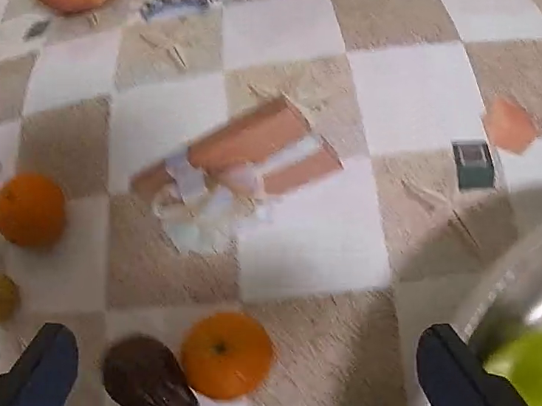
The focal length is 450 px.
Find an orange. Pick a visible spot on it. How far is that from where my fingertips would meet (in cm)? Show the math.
Where the fingertips would meet: pixel (247, 330), depth ≈ 12.9 cm
Orange: pixel (227, 351), depth ≈ 16.2 cm
Forward = object depth − fingertip depth = 16.2 − 12.9 = 3.3 cm
Right of the fingertips ≈ -0.7 cm
Down from the fingertips ≈ 1.8 cm
Distance = √(forward² + right² + down²) = √(3.3² + (-0.7)² + 1.8²) = 3.8 cm
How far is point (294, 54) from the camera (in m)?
0.237
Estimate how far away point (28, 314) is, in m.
0.213
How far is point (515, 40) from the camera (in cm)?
21.3
